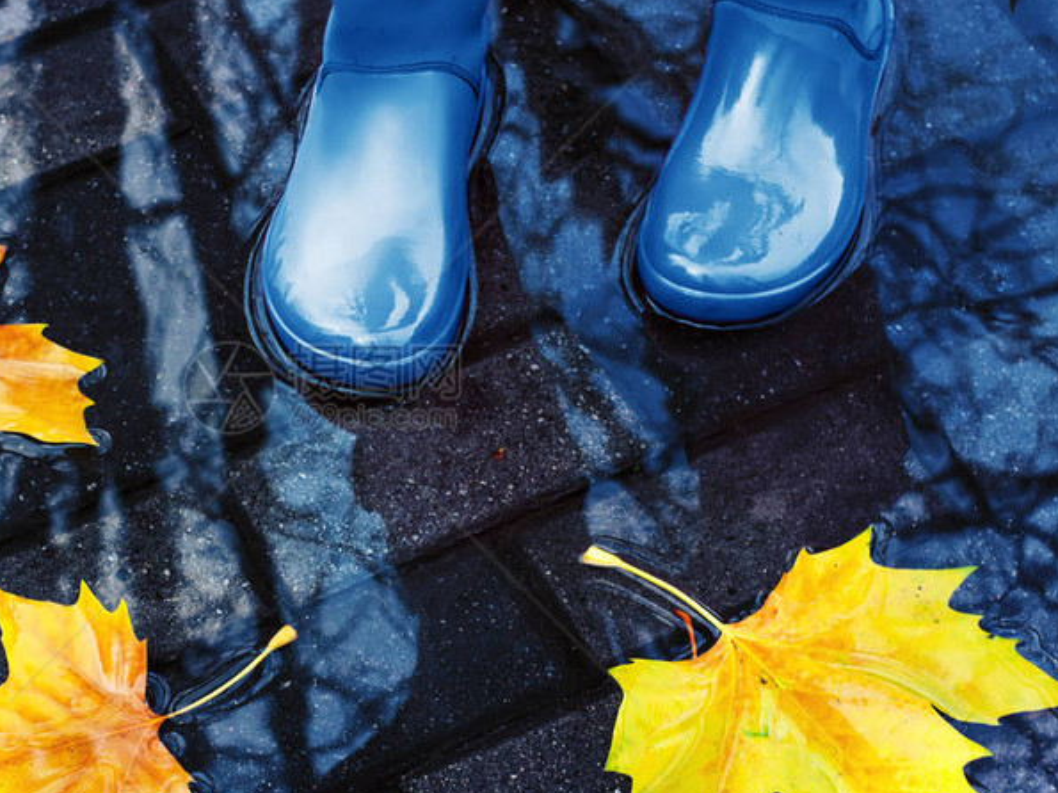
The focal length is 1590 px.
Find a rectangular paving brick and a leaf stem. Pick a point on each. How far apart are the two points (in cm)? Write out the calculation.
Rectangular paving brick: at (721, 516), depth ≈ 69.7 cm
Leaf stem: at (653, 580), depth ≈ 68.6 cm
Offset across the image ≈ 4.2 cm
Depth offset = 69.7 - 68.6 = 1.1 cm
Total distance = √(offset across the image² + depth offset²) = √(4.2² + 1.1²) = 4.3 cm
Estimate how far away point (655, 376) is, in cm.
71.9
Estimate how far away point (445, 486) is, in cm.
70.8
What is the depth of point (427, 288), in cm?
68.8
